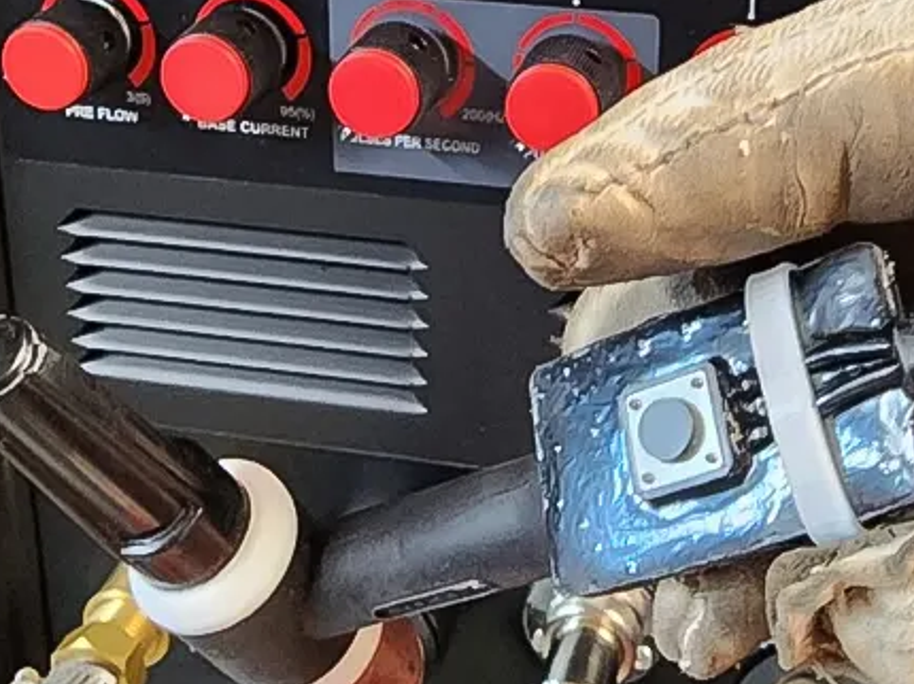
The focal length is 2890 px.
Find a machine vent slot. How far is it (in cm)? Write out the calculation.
Location: (247, 311)
Endpoints: (69, 281), (417, 340)
Apparent size = sqrt((417 - 69)^2 + (340 - 281)^2) = 353 px
True size: about 7.4 cm
Depth = focal length * true size / apparent size = 2890 * 7.4 / 353 = 60.6 cm
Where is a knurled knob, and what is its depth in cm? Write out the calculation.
Location: (69, 49)
Endpoints: (9, 86), (126, 15)
Apparent size = sqrt((126 - 9)^2 + (86 - 15)^2) = 137 px
True size: about 2.7 cm
Depth = focal length * true size / apparent size = 2890 * 2.7 / 137 = 57.0 cm
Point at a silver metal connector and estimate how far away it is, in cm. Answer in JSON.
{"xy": [585, 670], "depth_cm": 57.7}
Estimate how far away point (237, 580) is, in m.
0.541
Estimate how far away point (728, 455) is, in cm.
45.5
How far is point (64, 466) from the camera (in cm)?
51.5
